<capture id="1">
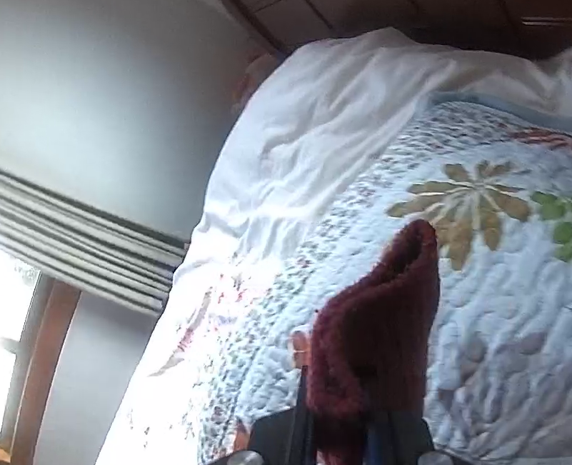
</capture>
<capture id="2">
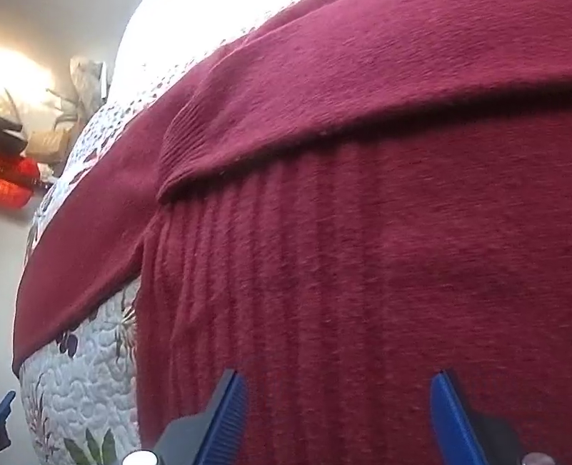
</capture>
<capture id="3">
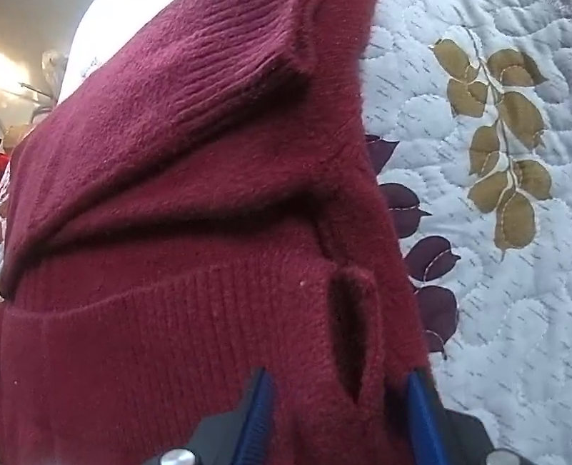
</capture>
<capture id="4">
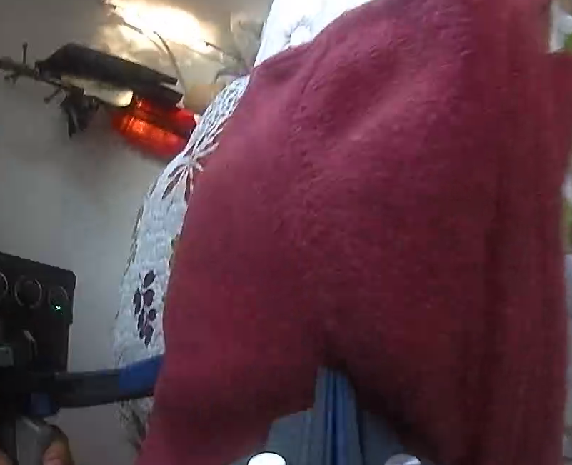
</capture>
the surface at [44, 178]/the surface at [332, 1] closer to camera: The surface at [332, 1]
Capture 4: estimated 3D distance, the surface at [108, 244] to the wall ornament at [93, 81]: 0.98 meters
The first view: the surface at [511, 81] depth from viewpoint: 0.52 meters
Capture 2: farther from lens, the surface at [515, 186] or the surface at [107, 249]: The surface at [107, 249]
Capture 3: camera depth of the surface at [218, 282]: 0.15 meters
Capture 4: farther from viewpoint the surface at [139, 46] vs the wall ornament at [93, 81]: The surface at [139, 46]
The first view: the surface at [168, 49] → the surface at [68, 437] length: 1.99 meters
